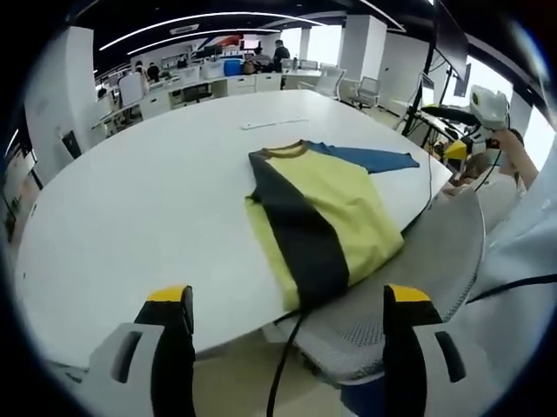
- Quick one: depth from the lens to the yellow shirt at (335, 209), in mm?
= 354
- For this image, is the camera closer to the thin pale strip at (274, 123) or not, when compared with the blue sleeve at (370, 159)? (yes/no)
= No.
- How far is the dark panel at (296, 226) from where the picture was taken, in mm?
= 320
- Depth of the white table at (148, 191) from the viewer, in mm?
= 367
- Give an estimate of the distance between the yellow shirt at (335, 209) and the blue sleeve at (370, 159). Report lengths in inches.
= 11.2
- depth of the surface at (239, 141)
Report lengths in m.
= 0.547
